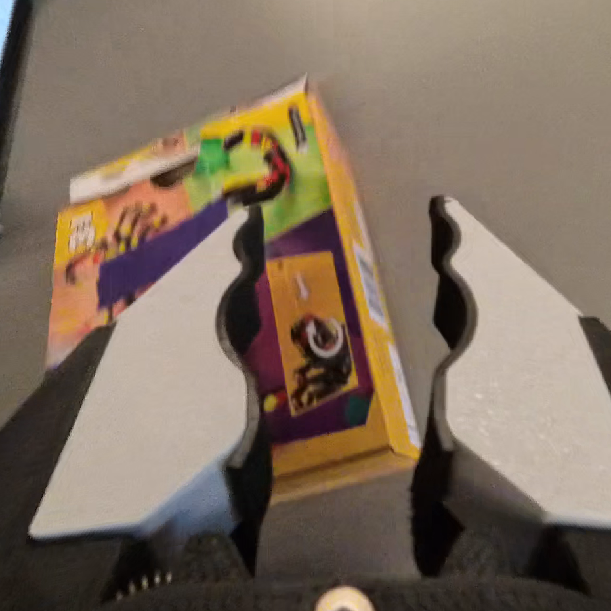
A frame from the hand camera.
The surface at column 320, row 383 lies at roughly 18.0 centimetres from the camera.
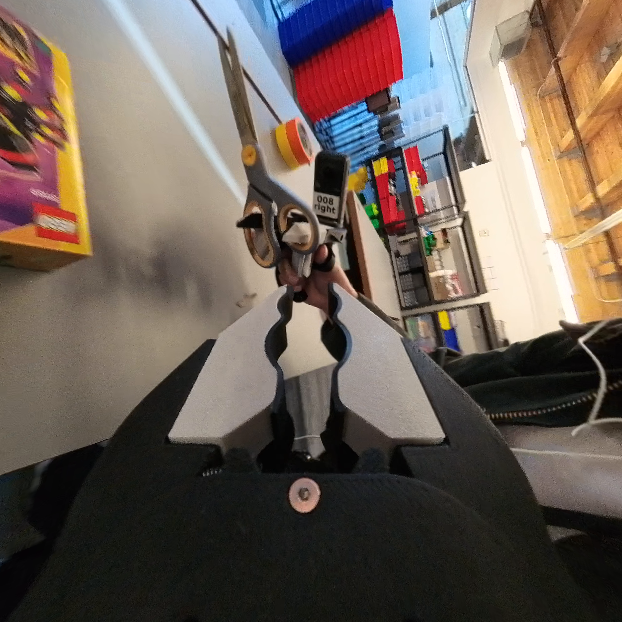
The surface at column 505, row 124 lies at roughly 421.7 centimetres from the camera.
